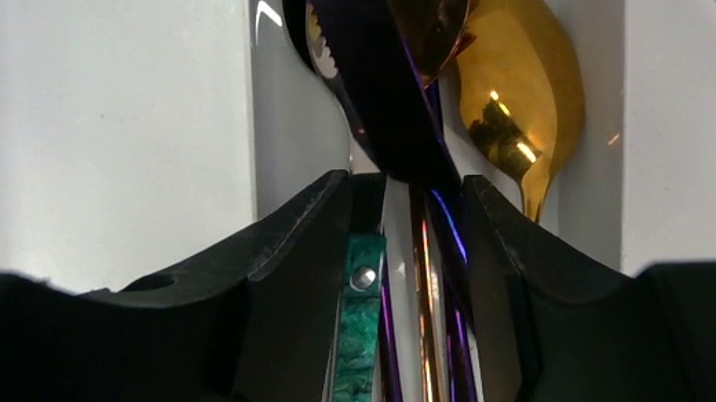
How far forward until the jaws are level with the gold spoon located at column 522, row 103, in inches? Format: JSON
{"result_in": 1.0}
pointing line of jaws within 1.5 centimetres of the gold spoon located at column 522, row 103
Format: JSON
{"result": false}
